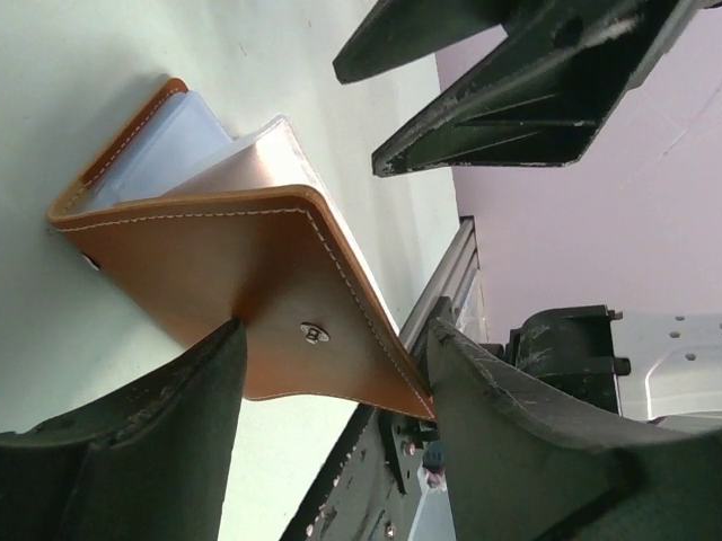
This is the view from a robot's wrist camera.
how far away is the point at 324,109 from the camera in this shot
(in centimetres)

Measured from the camera, the point at 324,109 is 28 cm away.

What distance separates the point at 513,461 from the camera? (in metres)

In camera coordinates, the point at 513,461 has a depth of 0.08 m.

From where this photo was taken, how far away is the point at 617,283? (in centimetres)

Relative to the camera, the point at 617,283 sits at a depth of 64 cm.

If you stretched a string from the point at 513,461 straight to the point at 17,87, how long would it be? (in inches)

The Euclidean distance from the point at 513,461 to the point at 17,87 measures 6 in.

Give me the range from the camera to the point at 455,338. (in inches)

The point at 455,338 is at a depth of 5 in.

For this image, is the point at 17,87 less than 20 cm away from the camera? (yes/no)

yes

